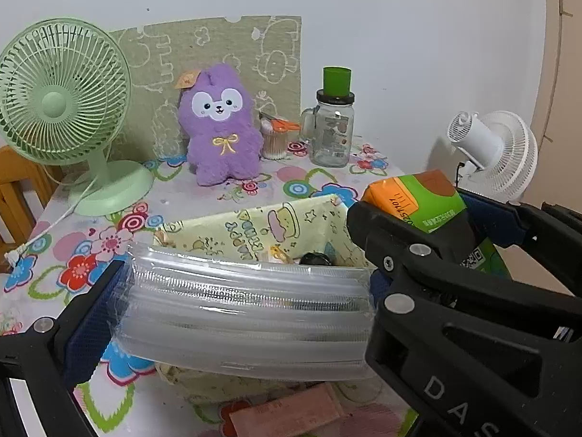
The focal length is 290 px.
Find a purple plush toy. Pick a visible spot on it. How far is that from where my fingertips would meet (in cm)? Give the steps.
Where the fingertips would meet: at (249, 257), depth ≈ 13.1 cm
Purple plush toy: at (216, 110), depth ≈ 49.7 cm
Forward = object depth - fingertip depth = 49.7 - 13.1 = 36.6 cm
Right of the fingertips ≈ -5.7 cm
Down from the fingertips ≈ -15.6 cm
Distance = sqrt(forward^2 + right^2 + down^2) = sqrt(36.6^2 + (-5.7)^2 + (-15.6)^2) = 40.2 cm
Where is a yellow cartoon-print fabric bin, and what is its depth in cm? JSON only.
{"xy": [279, 234], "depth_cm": 30.8}
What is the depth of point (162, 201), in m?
0.48
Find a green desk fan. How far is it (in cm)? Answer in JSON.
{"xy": [61, 84], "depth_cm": 30.4}
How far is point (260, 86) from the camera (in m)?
0.59
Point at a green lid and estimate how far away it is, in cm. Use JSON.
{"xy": [335, 75], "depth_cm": 47.5}
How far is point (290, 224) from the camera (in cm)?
30.6
